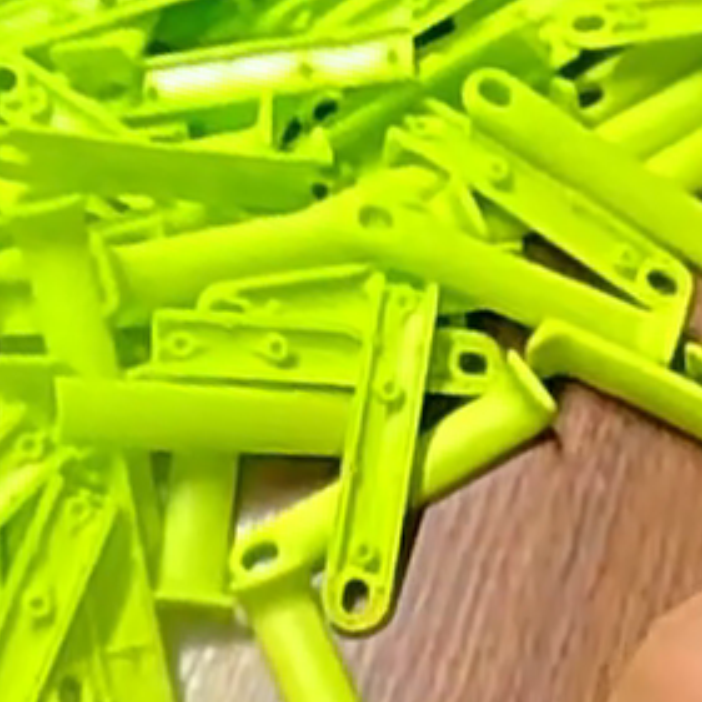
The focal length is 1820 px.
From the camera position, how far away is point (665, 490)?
1.263 ft

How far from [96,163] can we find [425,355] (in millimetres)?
81

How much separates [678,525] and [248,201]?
118 millimetres

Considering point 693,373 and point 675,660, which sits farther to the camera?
point 693,373

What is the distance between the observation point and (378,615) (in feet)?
1.232

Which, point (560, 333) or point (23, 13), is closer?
point (560, 333)

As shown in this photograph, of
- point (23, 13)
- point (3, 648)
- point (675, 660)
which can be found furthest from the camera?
point (23, 13)

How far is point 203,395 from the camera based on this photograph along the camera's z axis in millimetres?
380

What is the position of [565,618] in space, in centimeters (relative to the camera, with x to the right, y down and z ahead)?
(4.4, 5.5, 37.3)

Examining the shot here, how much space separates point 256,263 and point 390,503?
6.0 cm

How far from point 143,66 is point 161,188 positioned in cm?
3.6

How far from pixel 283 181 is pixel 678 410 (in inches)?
3.96

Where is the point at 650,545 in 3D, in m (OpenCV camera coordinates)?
(0.063, 0.041, 0.380)

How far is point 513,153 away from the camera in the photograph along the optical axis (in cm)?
41.4

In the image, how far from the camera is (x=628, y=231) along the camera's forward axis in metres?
0.410

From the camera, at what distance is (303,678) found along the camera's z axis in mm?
368

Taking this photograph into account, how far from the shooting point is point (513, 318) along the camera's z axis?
0.401 meters

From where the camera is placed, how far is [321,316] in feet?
1.295

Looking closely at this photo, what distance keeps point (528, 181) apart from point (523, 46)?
31 mm

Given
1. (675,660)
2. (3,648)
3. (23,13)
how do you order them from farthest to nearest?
(23,13) > (3,648) > (675,660)

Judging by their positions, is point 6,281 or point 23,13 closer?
point 6,281

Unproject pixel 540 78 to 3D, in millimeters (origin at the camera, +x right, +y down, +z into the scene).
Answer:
(43, -62, 422)

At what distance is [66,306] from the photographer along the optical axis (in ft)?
1.261
